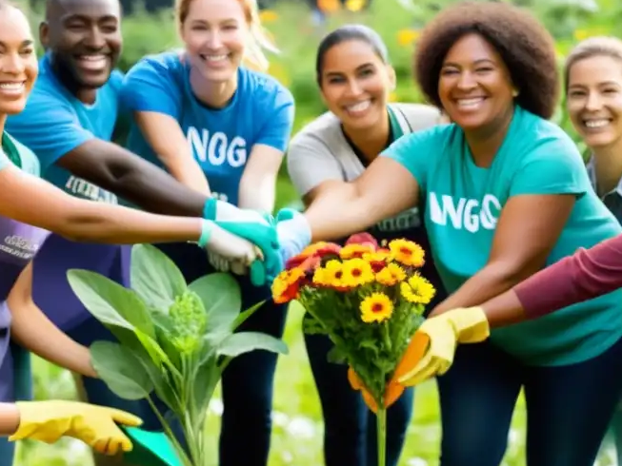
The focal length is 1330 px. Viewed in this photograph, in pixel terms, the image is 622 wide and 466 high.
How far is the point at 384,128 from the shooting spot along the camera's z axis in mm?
3250

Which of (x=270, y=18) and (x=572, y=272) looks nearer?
(x=572, y=272)

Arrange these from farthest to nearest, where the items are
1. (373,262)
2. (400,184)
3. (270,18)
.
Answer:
(270,18) → (400,184) → (373,262)

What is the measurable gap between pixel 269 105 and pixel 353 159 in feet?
0.82

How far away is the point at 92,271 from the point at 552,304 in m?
1.00

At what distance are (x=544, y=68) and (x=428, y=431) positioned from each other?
2.16 metres

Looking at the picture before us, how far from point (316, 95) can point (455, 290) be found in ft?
13.0

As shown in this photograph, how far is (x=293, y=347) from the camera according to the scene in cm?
557

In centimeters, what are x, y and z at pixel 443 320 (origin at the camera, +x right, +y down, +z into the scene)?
(26, 17, 259)

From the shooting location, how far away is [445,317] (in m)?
2.60

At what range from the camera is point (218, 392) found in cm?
507

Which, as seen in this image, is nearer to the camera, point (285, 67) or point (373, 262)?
point (373, 262)

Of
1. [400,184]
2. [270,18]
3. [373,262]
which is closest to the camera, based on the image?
[373,262]

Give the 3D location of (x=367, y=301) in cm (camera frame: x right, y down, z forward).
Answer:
(11, 13, 250)

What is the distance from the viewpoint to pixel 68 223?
2659 mm

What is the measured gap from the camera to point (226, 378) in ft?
11.1

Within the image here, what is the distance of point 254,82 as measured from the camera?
3317 millimetres

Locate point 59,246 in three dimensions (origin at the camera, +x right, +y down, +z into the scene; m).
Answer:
(-0.60, 0.03, 3.16)

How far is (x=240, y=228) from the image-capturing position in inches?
115

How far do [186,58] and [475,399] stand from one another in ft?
3.65

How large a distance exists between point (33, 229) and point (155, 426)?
0.98m

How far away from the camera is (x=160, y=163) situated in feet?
10.9
